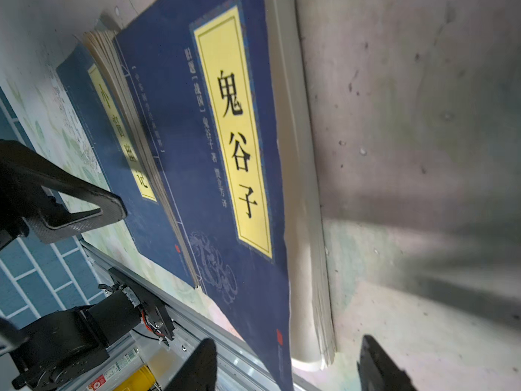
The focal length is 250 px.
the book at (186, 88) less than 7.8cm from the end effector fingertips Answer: No
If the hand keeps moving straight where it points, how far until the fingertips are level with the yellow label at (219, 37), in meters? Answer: 0.05m from the fingertips.
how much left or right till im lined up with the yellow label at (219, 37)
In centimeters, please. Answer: About 2cm to the left.
